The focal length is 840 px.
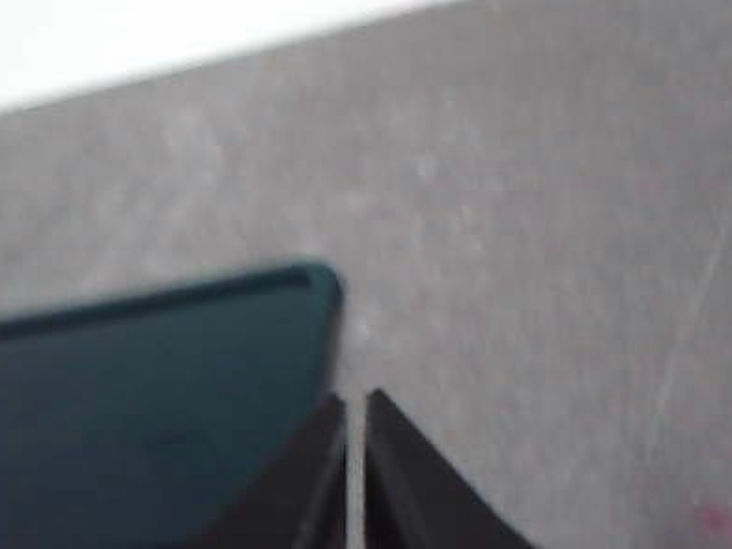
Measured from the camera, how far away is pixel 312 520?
3.47 inches

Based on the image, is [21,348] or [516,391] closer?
[516,391]

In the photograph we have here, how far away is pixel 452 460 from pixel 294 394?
3.05 inches

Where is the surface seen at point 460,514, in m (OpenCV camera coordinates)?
(0.010, 0.024, 0.088)

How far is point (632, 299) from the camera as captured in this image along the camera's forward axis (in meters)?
0.348

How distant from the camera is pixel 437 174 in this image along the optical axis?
0.472 meters

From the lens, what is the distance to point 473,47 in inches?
23.69

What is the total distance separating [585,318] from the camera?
34.6 centimetres

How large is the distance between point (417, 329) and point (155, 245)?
196 mm

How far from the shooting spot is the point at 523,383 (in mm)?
327

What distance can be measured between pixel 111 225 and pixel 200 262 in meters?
0.099

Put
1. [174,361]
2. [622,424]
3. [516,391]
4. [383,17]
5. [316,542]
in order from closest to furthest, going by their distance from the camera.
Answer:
[316,542] → [622,424] → [516,391] → [174,361] → [383,17]

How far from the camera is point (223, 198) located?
0.518m

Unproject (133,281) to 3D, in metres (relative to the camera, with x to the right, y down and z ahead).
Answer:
(-0.130, 0.004, 0.468)

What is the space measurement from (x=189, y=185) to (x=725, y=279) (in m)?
0.335

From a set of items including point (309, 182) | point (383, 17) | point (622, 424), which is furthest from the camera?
point (383, 17)

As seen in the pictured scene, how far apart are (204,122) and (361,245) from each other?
0.815 ft

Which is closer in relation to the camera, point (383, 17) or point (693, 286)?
point (693, 286)

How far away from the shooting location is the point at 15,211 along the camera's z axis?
58.7 cm

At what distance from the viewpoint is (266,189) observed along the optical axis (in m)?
0.514

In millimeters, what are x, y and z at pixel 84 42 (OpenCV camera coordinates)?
(-247, -204, 725)

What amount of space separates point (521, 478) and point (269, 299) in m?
0.167

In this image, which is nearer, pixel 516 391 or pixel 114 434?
pixel 516 391
